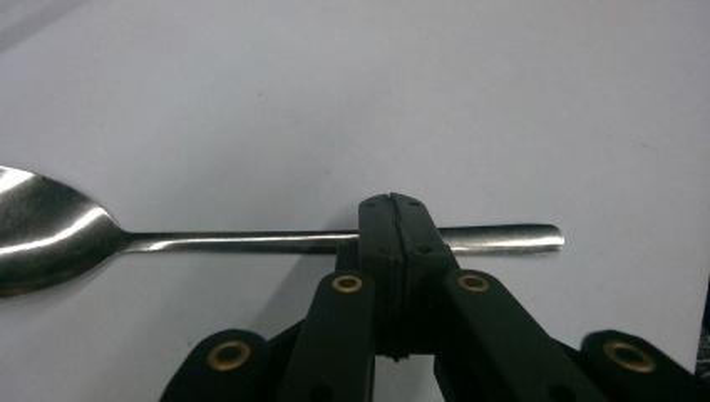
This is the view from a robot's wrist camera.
Q1. How far does the metal spoon @ (252, 242) lie from the point of view of this shot? Use centimetres.
A1. 11.1 centimetres

Q2. Is it the case that the surface at (486, 148) is closer to the camera than the surface at (19, 285)? True or false?
A2. false

Q3. I want to know how far the surface at (121, 166) is from the camera. Use centimetres.
A3. 11.6 centimetres

